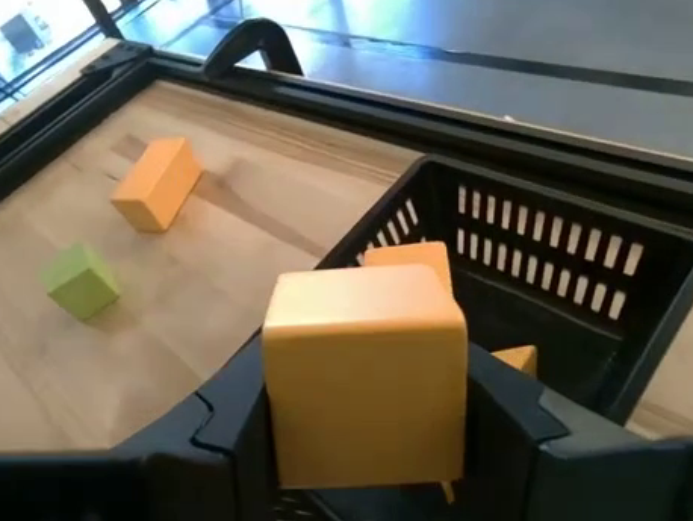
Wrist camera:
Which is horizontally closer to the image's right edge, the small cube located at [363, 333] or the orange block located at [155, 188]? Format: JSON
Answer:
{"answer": "the small cube"}
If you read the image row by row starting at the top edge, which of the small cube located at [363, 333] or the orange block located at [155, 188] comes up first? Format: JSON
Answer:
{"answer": "the orange block"}
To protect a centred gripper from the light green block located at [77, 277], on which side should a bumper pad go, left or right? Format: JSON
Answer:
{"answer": "left"}
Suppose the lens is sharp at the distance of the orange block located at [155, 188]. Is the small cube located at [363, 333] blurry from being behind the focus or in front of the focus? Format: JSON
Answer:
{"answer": "in front of the focus"}
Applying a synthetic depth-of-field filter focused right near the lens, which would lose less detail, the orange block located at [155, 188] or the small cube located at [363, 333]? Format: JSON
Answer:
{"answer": "the small cube"}
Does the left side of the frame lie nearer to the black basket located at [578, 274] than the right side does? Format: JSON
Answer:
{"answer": "no"}
